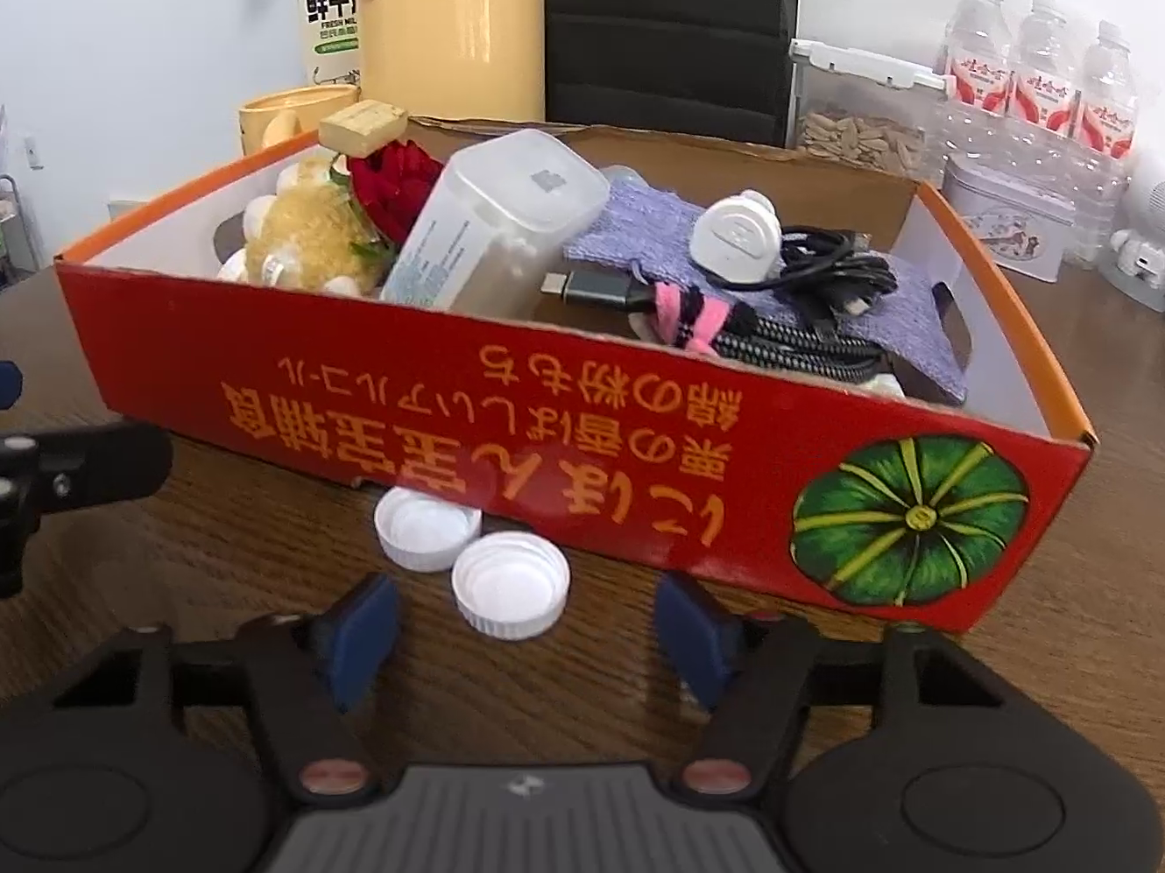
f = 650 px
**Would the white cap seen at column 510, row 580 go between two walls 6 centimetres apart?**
yes

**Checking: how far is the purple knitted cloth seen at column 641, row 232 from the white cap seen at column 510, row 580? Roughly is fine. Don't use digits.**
thirteen centimetres

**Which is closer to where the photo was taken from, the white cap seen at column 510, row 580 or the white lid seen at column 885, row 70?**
the white cap

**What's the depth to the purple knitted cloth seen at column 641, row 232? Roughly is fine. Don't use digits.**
twenty-two centimetres

